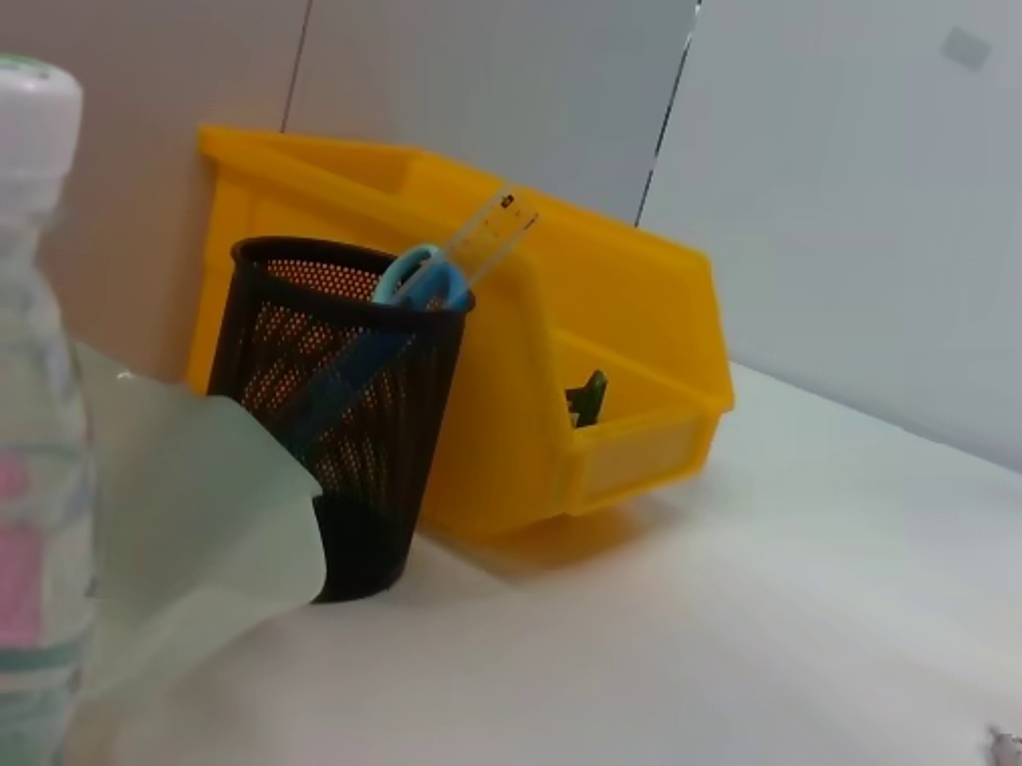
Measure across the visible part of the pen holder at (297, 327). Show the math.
Real span ~ 6.4 cm
Edges: (245, 407), (436, 441)
Span in pixels = sqrt((436 - 245)**2 + (441 - 407)**2) = 194 px
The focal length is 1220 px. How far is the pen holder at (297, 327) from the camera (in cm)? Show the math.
Distance from the camera = focal length * real span / span in pixels = 1220 * 6.4 / 194 = 40.2 cm
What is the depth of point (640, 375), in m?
0.57
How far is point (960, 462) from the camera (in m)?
0.82
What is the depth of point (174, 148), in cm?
52.1
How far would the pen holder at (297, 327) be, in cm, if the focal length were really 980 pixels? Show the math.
Distance from the camera = focal length * real span / span in pixels = 980 * 6.4 / 194 = 32.3 cm
